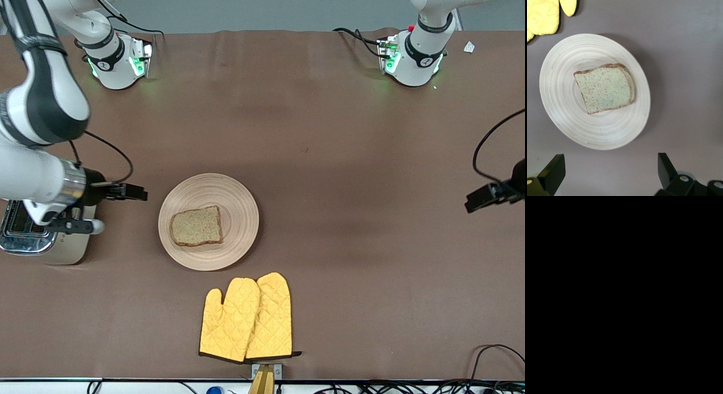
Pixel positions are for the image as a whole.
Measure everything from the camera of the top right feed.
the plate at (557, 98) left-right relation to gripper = left
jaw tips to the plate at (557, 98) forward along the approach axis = 28.3 centimeters
